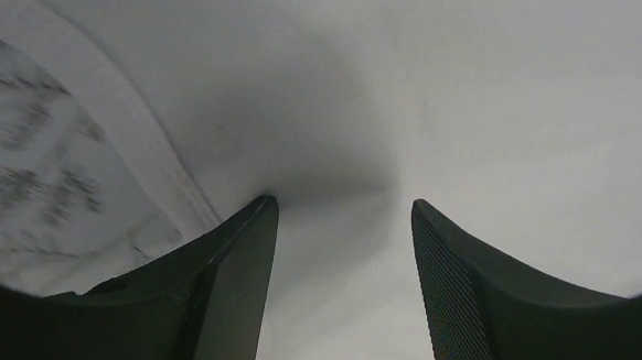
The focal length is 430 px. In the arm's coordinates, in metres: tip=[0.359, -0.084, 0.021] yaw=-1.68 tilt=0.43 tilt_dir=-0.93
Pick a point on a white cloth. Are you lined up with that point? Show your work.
White cloth: at (349, 51)
Where the gripper would land: (332, 190)
Gap right in the picture ≈ 0.005 m
Gap up in the picture ≈ 0.052 m
Picture right, in the arm's axes = (cos(yaw), sin(yaw)) = (cos(-1.68), sin(-1.68)) = (-0.109, -0.994)
Picture up, in the arm's axes = (-sin(yaw), cos(yaw)) = (0.994, -0.109)
Move = gap right × picture right + gap up × picture up = 0.005 × (-0.109, -0.994) + 0.052 × (0.994, -0.109) = (0.051, -0.011) m
New position = tip + move = (0.359, -0.084) + (0.051, -0.011) = (0.410, -0.095) m
Length of the move = √(0.051² + (-0.011)²) = 0.052 m
Lined up (within 0.02 m)? 0.052 ≥ 0.02, so no
